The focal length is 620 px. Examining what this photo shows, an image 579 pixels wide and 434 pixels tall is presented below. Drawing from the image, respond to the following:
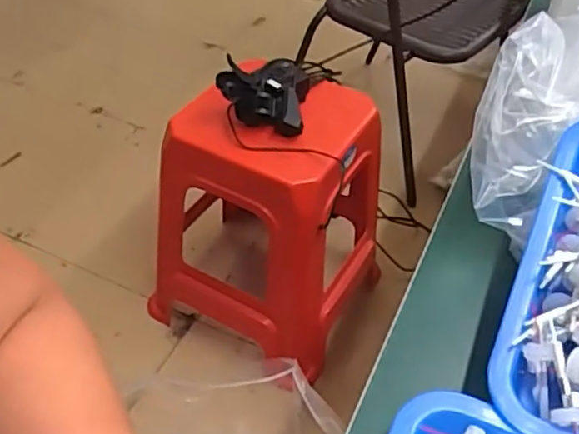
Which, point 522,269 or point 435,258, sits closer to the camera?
point 522,269

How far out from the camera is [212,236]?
4.967ft

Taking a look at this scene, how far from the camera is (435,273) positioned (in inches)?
19.59

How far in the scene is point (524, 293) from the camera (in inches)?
15.99

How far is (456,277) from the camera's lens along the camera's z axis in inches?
19.37

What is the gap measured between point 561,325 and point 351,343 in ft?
3.304

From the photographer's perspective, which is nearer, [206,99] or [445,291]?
[445,291]

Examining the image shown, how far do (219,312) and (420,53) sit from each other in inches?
30.24

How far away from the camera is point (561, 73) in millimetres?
490

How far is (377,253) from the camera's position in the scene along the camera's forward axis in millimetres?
1471

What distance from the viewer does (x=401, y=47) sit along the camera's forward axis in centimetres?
148.2

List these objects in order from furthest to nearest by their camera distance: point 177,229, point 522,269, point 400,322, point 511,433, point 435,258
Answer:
point 177,229 > point 435,258 > point 400,322 > point 522,269 > point 511,433

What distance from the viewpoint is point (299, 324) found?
44.06 inches

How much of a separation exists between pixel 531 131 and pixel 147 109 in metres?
1.441

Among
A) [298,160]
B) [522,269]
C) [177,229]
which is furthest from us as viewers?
[177,229]

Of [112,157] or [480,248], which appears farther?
[112,157]

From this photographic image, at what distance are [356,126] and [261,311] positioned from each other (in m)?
0.386

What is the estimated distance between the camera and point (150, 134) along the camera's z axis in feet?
5.658

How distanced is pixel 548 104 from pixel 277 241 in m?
0.656

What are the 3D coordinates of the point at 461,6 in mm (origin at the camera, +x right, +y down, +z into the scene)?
(481, -588, 1769)

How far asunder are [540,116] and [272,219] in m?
0.557

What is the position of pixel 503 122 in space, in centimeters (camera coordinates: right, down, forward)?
(16.7, -7.4, 49.6)

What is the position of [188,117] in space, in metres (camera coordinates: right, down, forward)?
(-0.166, -0.164, 1.025)
